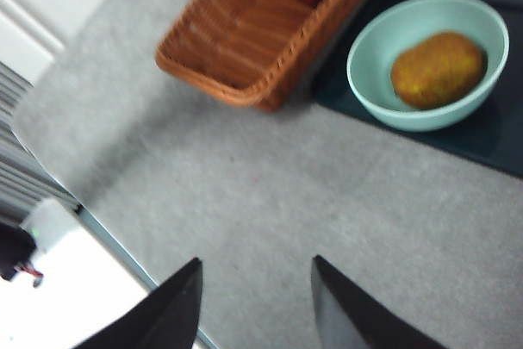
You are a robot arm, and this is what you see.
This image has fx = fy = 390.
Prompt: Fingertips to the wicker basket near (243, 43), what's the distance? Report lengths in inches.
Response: 16.7

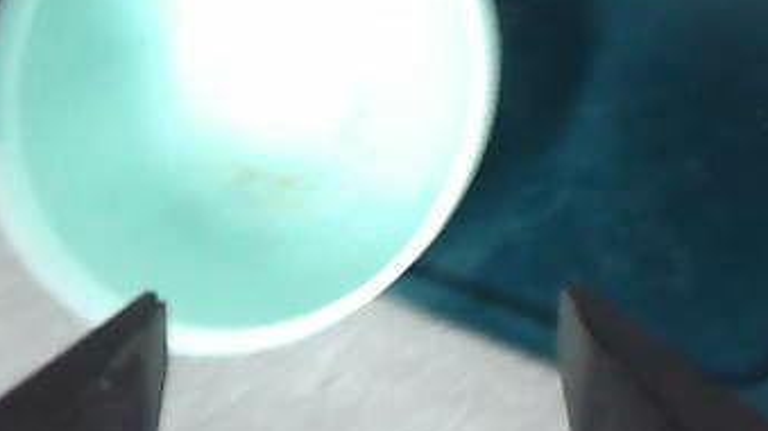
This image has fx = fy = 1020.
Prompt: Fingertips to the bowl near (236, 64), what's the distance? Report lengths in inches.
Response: 6.9

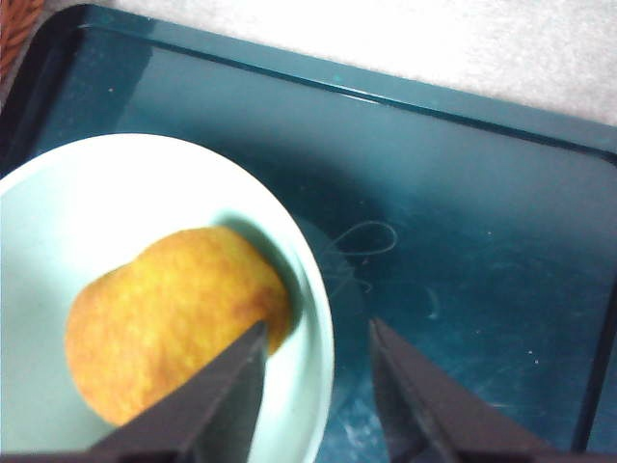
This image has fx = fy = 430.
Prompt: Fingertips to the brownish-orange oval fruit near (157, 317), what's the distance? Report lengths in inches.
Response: 1.7

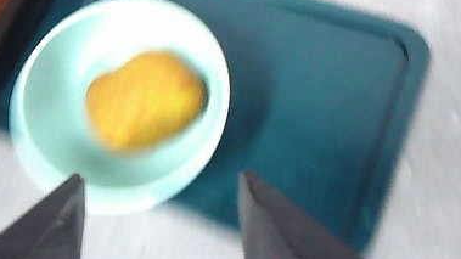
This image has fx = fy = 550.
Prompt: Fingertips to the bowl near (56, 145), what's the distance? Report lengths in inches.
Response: 8.3

